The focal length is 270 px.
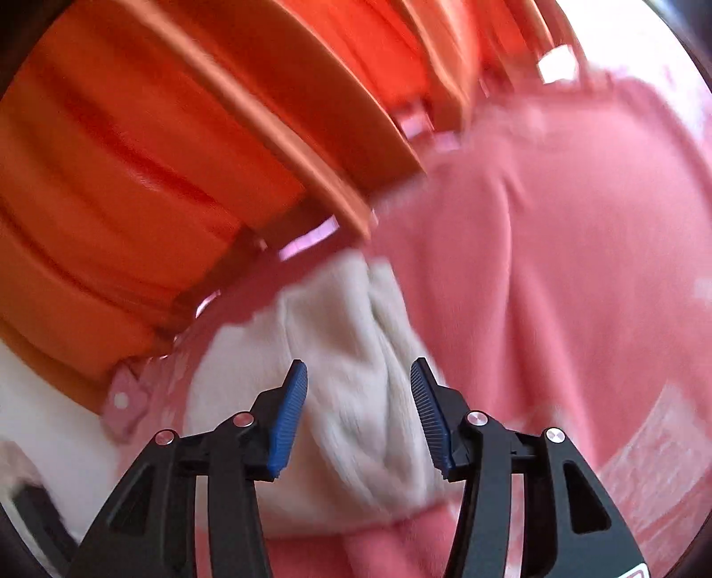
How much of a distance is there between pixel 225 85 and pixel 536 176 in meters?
0.405

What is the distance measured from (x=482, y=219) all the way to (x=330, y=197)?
18.9cm

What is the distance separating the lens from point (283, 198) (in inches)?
16.29

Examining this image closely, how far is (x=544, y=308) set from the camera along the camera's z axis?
207mm

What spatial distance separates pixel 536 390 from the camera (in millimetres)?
174

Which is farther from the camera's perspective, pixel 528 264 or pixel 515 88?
pixel 515 88

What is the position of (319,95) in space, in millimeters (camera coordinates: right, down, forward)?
(-50, -278, 304)

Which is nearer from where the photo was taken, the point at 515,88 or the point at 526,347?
the point at 526,347

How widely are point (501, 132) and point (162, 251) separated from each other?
2.149ft

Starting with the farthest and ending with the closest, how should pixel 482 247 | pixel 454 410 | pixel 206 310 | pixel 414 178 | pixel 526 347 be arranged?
pixel 206 310, pixel 414 178, pixel 482 247, pixel 526 347, pixel 454 410

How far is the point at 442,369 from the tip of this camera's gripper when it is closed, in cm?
13.1

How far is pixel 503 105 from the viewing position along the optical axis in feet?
1.317

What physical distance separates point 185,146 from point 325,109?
8.51 inches

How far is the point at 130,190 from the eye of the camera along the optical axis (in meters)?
0.320

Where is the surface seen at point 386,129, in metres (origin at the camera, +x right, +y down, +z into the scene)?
(0.044, -0.246, 0.349)

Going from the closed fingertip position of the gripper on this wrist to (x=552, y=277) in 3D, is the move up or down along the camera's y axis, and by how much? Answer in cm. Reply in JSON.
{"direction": "up", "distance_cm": 5.6}

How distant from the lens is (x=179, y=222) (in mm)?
404

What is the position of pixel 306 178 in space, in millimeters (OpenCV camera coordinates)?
(-60, -145, 312)

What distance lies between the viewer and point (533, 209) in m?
0.266

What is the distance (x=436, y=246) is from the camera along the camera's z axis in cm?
31.0

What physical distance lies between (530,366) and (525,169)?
277 mm

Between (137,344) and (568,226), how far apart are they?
2.717ft

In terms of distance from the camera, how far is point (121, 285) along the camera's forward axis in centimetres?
41.6

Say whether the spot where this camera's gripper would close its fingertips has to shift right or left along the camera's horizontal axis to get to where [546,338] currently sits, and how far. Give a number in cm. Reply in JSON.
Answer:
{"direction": "right", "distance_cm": 16.2}

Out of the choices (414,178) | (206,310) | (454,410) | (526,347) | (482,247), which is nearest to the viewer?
(454,410)

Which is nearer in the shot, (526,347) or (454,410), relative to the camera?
(454,410)

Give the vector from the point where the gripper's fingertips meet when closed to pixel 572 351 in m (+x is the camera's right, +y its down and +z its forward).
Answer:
(0.179, 0.009, 0.043)
